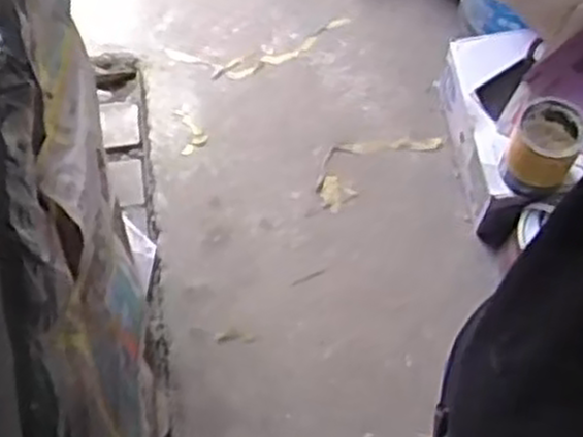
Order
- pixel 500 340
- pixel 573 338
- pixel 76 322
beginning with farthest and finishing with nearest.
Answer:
pixel 76 322 > pixel 500 340 > pixel 573 338

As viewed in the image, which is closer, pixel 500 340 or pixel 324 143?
pixel 500 340

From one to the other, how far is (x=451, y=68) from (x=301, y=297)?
0.536 meters

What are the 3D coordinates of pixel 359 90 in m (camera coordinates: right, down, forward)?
(0.146, -0.275, 1.728)

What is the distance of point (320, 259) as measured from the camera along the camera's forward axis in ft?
5.110

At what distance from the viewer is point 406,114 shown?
1704mm

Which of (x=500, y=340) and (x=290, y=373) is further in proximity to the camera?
(x=290, y=373)

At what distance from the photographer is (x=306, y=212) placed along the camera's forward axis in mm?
1596

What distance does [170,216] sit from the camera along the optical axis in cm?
156.0

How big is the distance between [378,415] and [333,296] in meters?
0.238

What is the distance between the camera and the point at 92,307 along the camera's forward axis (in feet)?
3.223

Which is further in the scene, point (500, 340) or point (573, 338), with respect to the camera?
point (500, 340)

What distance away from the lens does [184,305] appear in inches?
58.25

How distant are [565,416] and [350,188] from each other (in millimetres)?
1284

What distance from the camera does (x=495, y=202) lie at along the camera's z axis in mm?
1435

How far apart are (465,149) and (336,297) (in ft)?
1.250

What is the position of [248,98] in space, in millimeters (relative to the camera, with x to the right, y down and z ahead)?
(-92, -254, 1696)

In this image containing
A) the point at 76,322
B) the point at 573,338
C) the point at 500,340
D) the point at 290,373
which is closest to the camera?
the point at 573,338

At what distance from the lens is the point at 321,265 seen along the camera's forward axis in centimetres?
155.2

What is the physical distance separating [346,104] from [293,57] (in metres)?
0.165

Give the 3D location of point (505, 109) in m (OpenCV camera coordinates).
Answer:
(0.390, -0.199, 1.481)

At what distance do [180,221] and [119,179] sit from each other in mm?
153

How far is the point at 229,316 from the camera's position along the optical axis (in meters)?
1.470
